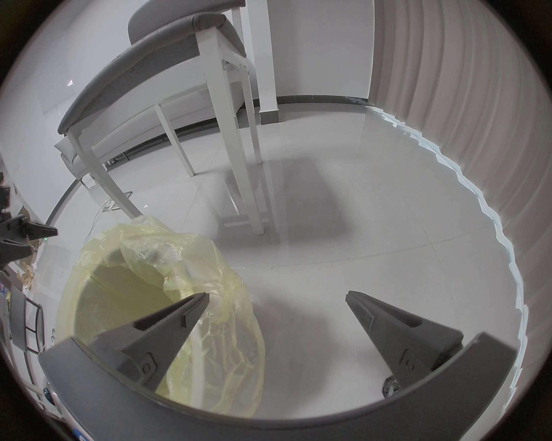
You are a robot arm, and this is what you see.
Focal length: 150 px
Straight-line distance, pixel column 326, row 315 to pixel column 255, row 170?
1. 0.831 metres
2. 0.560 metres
2. 0.560 metres
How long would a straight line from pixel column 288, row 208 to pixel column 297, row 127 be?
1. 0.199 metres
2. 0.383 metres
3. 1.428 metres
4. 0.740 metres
4. 0.740 metres
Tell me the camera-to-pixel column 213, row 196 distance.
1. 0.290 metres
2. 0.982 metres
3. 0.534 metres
3. 0.534 metres
